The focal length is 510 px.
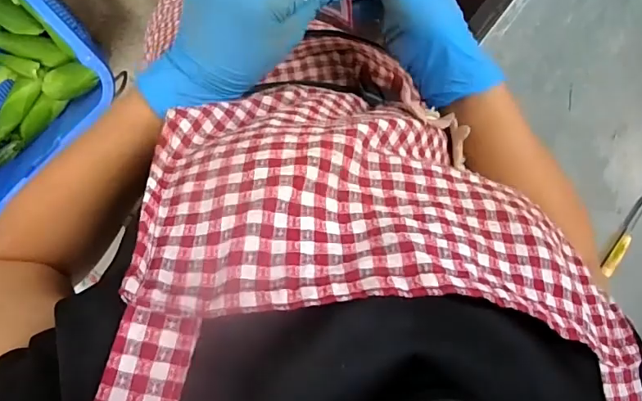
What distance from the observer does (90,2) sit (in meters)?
1.103

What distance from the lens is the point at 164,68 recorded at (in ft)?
0.970

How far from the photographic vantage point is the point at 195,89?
0.296 metres

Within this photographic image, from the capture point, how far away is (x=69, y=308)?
168mm

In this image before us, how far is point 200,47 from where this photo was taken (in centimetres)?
28.6

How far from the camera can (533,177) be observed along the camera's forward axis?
0.334 m

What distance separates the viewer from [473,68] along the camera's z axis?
30.9 cm
